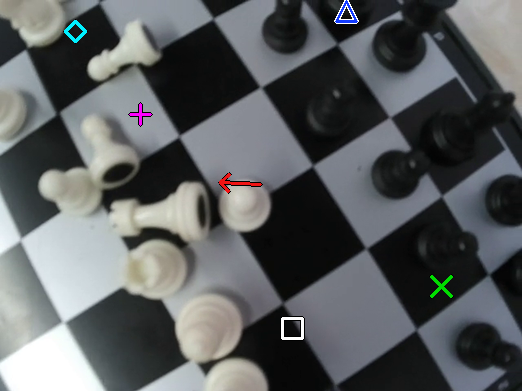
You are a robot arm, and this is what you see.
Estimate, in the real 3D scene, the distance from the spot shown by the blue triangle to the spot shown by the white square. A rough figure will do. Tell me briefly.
Estimated: 107 millimetres.
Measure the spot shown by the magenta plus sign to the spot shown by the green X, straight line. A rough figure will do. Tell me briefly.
Estimated: 115 millimetres.
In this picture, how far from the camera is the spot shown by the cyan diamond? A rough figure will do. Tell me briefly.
140 millimetres, roughly.
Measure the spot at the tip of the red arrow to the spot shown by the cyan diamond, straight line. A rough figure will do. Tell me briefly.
My estimate is 79 millimetres.
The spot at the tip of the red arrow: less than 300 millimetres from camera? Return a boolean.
true
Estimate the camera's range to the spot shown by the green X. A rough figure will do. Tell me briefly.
128 millimetres or so.
